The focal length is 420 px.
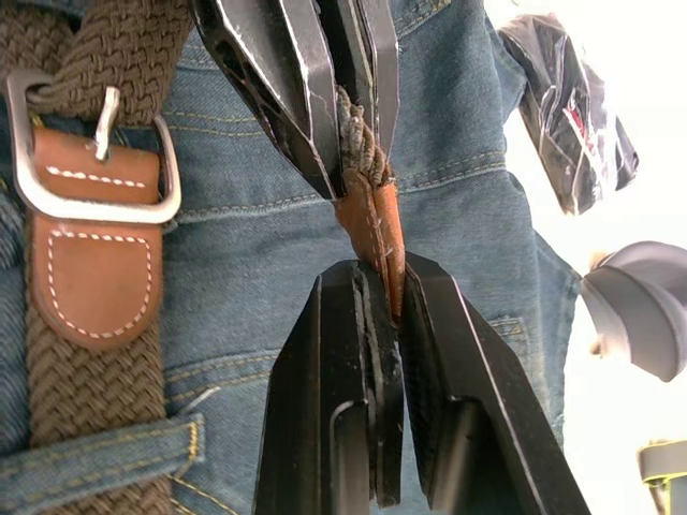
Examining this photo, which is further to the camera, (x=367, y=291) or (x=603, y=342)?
(x=603, y=342)

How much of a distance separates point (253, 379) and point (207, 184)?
7.1cm

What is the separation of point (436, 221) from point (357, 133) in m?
0.154

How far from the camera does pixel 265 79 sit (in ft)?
0.251

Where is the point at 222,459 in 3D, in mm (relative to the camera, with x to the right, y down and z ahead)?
(-38, 68, 135)

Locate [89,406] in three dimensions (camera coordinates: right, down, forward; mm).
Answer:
(-62, 38, 102)

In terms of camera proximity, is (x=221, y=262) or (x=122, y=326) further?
(x=221, y=262)

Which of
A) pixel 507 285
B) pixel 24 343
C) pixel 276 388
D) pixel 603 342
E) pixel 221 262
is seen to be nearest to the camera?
pixel 276 388

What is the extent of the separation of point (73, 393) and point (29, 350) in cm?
1.4

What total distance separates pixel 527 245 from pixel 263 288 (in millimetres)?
159

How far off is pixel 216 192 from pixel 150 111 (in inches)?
1.36

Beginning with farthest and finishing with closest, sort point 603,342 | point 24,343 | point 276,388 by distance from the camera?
point 603,342
point 24,343
point 276,388

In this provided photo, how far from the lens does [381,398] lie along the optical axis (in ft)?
0.205

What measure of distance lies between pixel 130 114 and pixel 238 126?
5.1 centimetres

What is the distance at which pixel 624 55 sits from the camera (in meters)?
0.436

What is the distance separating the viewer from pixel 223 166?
15.6cm

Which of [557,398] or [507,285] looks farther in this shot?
[557,398]

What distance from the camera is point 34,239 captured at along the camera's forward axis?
101 mm

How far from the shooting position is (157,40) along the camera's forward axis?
0.117 meters

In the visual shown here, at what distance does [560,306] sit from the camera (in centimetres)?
35.0

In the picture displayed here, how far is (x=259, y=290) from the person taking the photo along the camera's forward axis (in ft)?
0.511

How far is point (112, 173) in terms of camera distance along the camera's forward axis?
0.118 metres

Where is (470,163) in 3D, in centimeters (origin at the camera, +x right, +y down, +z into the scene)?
(7.1, -4.8, 23.1)
